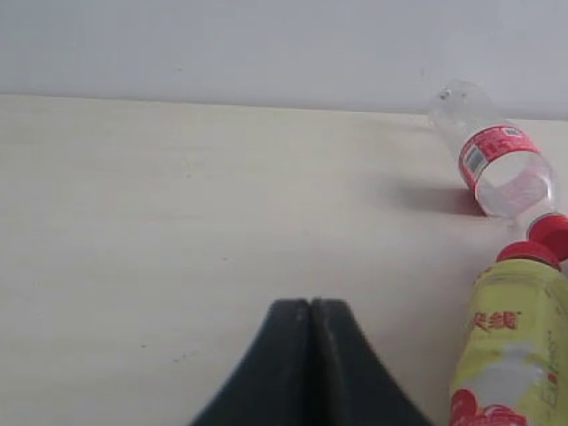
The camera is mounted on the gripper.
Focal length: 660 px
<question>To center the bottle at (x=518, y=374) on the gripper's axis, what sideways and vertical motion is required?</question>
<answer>Right: 9.6 cm / down: 12.5 cm.</answer>
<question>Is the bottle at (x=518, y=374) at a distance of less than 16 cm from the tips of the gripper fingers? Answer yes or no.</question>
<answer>No.</answer>
